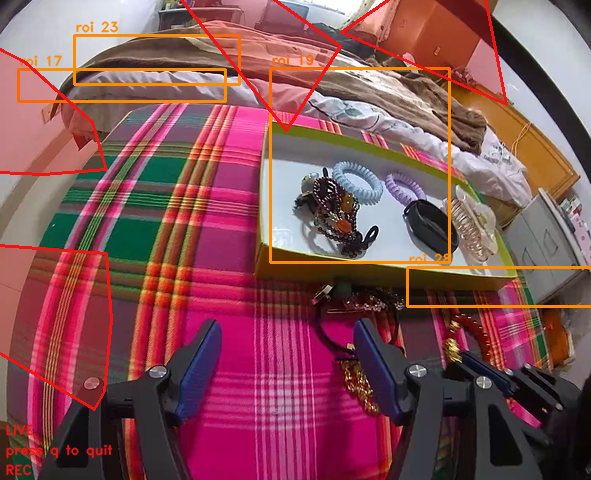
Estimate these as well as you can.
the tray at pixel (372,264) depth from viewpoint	136 millimetres.
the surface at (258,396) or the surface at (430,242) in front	The surface at (258,396).
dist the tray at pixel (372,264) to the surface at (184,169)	168 millimetres.
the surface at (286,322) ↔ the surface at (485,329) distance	200 millimetres.
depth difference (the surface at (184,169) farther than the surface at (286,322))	54 millimetres.
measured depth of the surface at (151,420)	46 millimetres.
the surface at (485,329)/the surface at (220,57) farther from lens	The surface at (220,57).
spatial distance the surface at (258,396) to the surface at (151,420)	71 millimetres.
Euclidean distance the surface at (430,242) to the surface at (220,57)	760 millimetres.
